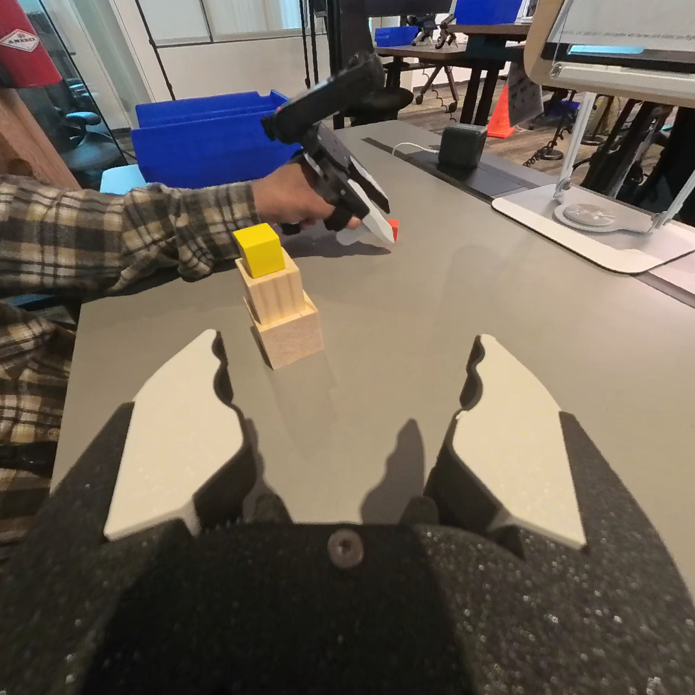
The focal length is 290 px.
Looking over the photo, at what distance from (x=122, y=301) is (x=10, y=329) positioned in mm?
102

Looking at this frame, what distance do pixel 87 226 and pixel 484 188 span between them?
1.876 ft

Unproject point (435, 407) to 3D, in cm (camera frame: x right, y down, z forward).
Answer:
(7.1, 4.8, 23.5)

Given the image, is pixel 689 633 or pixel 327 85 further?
pixel 327 85

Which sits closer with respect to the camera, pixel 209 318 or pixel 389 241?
pixel 209 318

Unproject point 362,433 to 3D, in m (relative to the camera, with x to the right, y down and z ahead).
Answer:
(0.011, 0.066, 0.224)

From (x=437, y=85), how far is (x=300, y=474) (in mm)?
6429

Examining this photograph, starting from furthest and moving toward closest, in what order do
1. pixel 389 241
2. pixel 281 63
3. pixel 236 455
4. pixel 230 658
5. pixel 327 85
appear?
pixel 281 63
pixel 389 241
pixel 327 85
pixel 236 455
pixel 230 658

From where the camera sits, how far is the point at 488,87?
6.595 ft

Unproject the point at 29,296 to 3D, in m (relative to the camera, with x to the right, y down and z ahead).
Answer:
(-0.486, -0.078, 0.446)

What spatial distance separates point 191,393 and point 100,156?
259.3 centimetres

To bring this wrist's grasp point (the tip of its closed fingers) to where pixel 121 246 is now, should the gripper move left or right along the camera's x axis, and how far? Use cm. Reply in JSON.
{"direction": "left", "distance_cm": 25.0}

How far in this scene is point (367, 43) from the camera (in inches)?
87.26

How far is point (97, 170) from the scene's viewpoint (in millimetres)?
1820

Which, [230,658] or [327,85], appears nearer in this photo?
[230,658]

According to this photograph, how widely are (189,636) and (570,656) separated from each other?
0.051 meters

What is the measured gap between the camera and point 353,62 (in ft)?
0.884

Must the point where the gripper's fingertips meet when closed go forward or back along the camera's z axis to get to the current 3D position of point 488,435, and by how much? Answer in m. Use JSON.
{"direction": "back", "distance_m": 0.069}

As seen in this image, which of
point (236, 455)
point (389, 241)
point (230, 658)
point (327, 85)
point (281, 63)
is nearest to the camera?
point (230, 658)

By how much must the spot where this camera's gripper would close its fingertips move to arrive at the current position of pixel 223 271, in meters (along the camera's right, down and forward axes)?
(-0.158, -0.088, 0.230)

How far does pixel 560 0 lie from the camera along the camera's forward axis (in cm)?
33.4

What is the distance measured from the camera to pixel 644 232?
382 millimetres

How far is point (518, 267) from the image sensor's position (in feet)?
1.165

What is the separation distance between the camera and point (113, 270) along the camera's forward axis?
33.0 centimetres

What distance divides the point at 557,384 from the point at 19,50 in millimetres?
1010

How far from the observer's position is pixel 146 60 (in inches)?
135.03

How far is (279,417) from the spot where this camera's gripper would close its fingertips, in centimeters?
12.5
